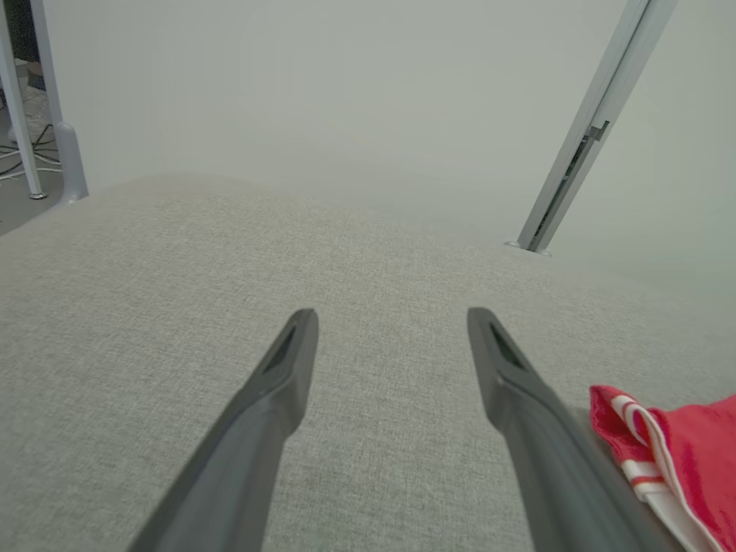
Figure out whether the point at (180, 159) or the point at (729, 404) is nearer the camera. -> the point at (729, 404)
Locate the striped hem and estimate the distance from the camera (mm). -> (641, 445), 182 mm
The point at (375, 468) is how far from the camera? (in mm) -> 172 mm
